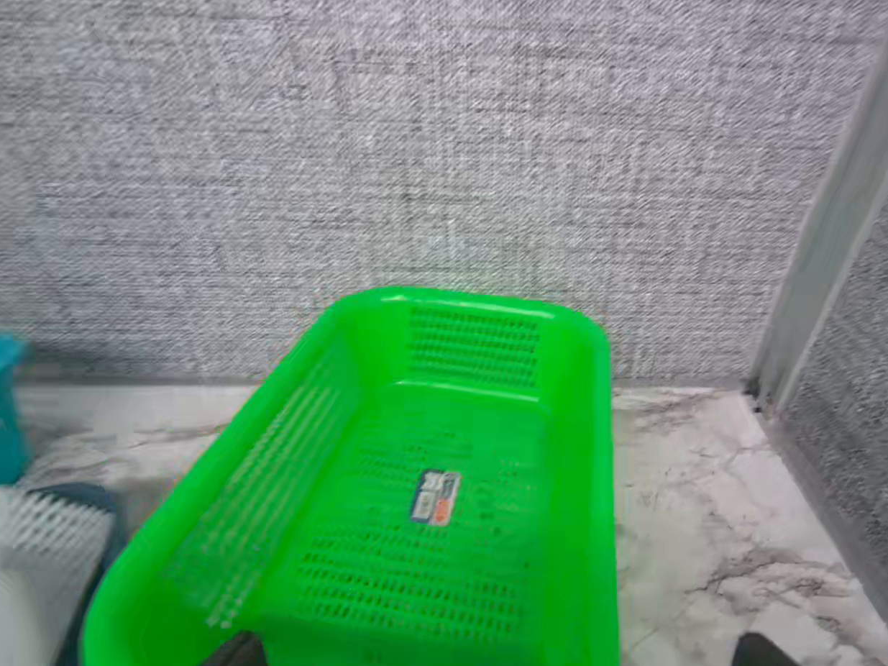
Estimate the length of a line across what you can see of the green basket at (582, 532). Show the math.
Real span ≈ 26.3 cm
Opposite edges: (187, 475), (616, 576)
Span in pixels = √((616 - 187)² + (576 - 475)²) = 441 px
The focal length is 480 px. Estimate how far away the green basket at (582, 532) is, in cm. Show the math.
Depth = focal length × real span / span in pixels = 480 × 26.3 / 441 = 28.6 cm
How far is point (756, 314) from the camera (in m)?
0.530
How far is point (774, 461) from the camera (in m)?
0.458
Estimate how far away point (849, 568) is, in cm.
37.4
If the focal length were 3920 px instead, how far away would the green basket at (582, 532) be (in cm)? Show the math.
Depth = focal length × real span / span in pixels = 3920 × 26.3 / 441 = 233.8 cm
